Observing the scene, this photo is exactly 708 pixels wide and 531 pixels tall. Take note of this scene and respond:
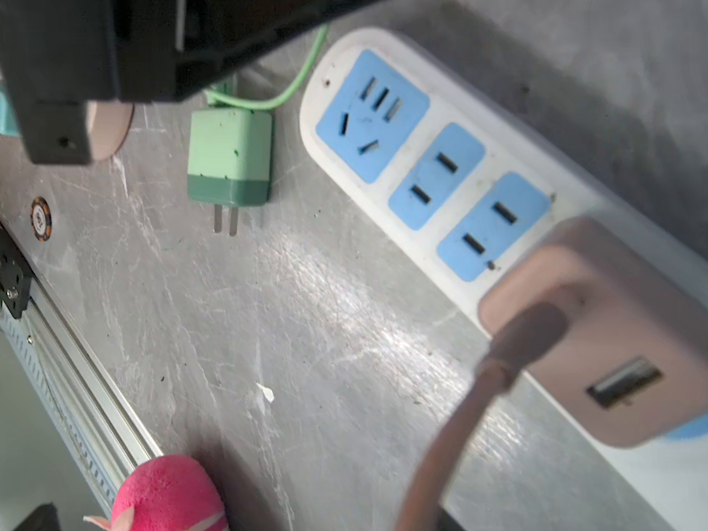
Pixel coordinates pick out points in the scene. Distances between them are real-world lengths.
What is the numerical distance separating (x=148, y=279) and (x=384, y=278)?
18.3 cm

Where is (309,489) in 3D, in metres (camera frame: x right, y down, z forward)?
(-0.027, 0.120, 0.244)

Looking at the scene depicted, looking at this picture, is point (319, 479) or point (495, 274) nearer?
point (495, 274)

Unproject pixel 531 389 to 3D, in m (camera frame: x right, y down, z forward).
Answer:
(0.064, 0.045, 0.188)

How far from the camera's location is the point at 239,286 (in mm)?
250

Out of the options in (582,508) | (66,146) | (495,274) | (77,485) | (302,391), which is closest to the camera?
(66,146)

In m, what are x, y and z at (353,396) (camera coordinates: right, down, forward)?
(-0.003, 0.062, 0.224)

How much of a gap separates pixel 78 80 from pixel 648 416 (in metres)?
0.13

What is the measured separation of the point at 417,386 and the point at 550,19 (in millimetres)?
138

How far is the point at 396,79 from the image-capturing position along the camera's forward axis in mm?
166

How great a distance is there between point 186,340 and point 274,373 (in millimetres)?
77

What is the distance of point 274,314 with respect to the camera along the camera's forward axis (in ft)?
0.79

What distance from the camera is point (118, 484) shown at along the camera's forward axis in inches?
13.61

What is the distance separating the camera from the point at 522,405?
0.624ft

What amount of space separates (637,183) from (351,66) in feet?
0.33

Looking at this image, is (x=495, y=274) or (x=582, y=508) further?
(x=582, y=508)

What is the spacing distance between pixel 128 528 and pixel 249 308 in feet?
0.45

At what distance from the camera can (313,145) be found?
0.18m

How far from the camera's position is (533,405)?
18.8cm

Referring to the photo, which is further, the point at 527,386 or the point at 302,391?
the point at 302,391

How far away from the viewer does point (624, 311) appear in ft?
0.34

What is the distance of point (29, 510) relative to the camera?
1.558ft

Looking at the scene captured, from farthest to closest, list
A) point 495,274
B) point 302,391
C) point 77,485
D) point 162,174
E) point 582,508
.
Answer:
point 77,485 → point 162,174 → point 302,391 → point 582,508 → point 495,274
